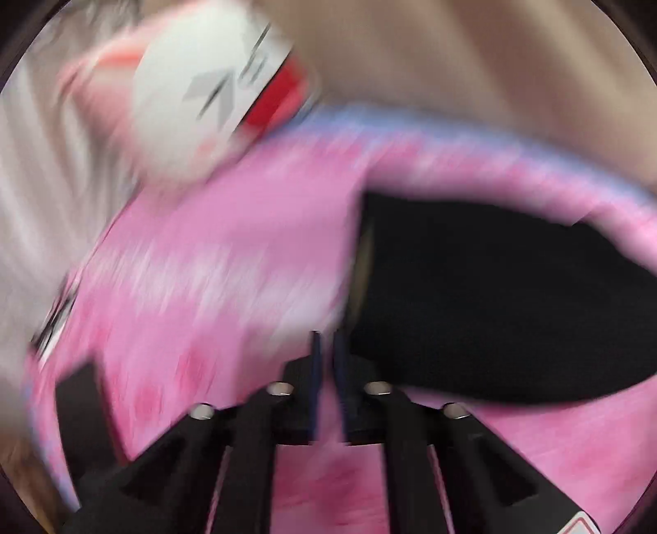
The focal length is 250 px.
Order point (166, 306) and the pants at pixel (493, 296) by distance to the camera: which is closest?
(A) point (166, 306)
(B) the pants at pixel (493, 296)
B
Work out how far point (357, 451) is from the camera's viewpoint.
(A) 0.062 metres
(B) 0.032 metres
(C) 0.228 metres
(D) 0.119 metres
D
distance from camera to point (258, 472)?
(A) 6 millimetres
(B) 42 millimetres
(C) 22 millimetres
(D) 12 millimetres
B
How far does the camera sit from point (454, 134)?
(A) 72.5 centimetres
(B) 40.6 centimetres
B
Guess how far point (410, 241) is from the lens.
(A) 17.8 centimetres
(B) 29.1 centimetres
A
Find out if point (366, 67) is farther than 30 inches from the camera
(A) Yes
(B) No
B
